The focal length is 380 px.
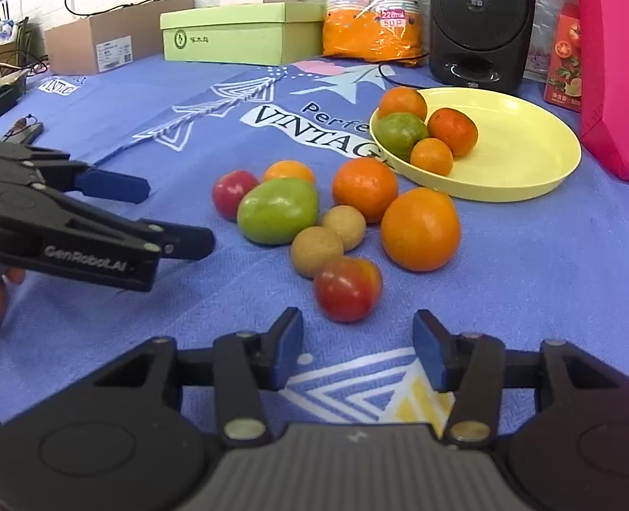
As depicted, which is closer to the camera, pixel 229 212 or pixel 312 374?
pixel 312 374

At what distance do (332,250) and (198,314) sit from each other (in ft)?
0.239

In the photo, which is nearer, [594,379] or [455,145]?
[594,379]

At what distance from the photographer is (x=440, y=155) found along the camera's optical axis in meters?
0.248

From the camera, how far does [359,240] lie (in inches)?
8.07

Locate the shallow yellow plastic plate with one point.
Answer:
[523,184]

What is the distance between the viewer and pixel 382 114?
309mm

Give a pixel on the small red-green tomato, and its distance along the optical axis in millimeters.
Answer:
(348, 288), 161 millimeters

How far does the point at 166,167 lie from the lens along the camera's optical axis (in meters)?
0.293

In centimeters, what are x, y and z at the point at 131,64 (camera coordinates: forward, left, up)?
(60.5, 35.7, 34.9)

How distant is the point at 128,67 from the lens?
59.7 cm

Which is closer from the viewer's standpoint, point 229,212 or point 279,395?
point 279,395

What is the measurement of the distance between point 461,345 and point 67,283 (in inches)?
8.37

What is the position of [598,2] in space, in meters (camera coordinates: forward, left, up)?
(0.218, -0.252, 0.227)

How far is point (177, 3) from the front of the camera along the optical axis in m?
0.646

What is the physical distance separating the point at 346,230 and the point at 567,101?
0.352m

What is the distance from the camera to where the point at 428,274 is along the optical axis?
0.195 metres

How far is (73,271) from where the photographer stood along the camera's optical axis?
127mm

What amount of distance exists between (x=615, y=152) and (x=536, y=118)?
0.092 meters
